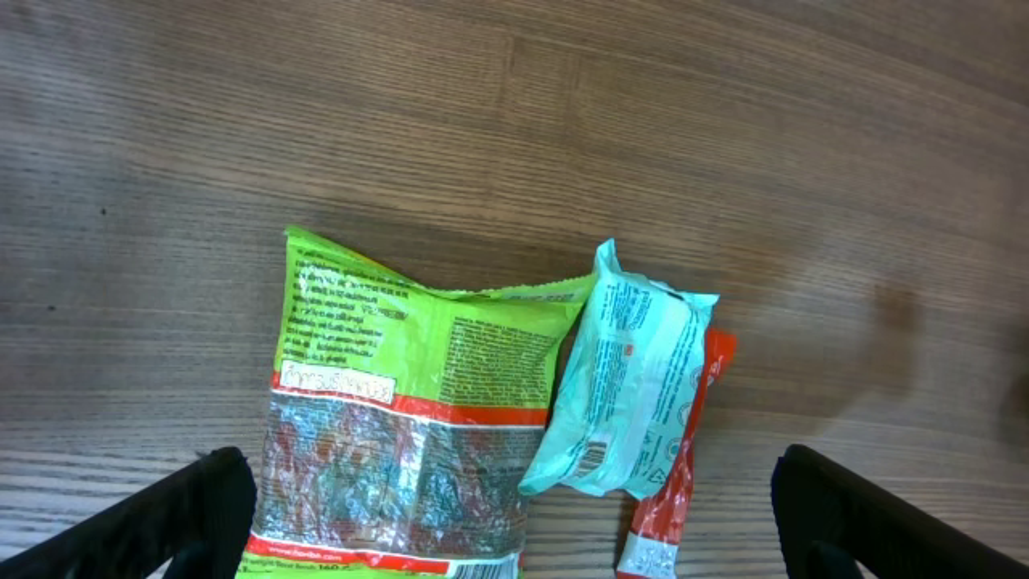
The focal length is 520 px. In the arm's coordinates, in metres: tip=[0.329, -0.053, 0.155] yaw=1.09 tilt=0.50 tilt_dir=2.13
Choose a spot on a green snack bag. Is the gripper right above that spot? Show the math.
Green snack bag: pixel (412, 378)
Where the gripper would land: (430, 356)
Gap right in the picture: about -0.007 m
Gap up in the picture: about -0.010 m
Picture right, in the arm's axes = (cos(yaw), sin(yaw)) = (cos(1.09), sin(1.09)) = (0.462, 0.887)
Picture up, in the arm's axes = (-sin(yaw), cos(yaw)) = (-0.887, 0.462)
Move = gap right * picture right + gap up * picture up = -0.007 * (0.462, 0.887) + (-0.010) * (-0.887, 0.462) = (0.006, -0.011) m
Goal = tip + move = (0.329, -0.053) + (0.006, -0.011) = (0.335, -0.064) m
Length of the move = sqrt(0.006^2 + (-0.011)^2) = 0.013 m
Lined up (within 0.02 m)? 0.013 < 0.02, so yes
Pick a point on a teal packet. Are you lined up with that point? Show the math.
Teal packet: pixel (608, 449)
Where the gripper would land: (430, 356)
Gap right in the picture: about 0.084 m
Gap up in the picture: about -0.046 m
Picture right, in the arm's axes = (cos(yaw), sin(yaw)) = (cos(1.09), sin(1.09)) = (0.462, 0.887)
Picture up, in the arm's axes = (-sin(yaw), cos(yaw)) = (-0.887, 0.462)
Move = gap right * picture right + gap up * picture up = 0.084 * (0.462, 0.887) + (-0.046) * (-0.887, 0.462) = (0.080, 0.053) m
Goal = tip + move = (0.329, -0.053) + (0.080, 0.053) = (0.409, 0.000) m
Length of the move = sqrt(0.080^2 + 0.053^2) = 0.096 m
Lined up (within 0.02 m)? 0.096 >= 0.02, so no
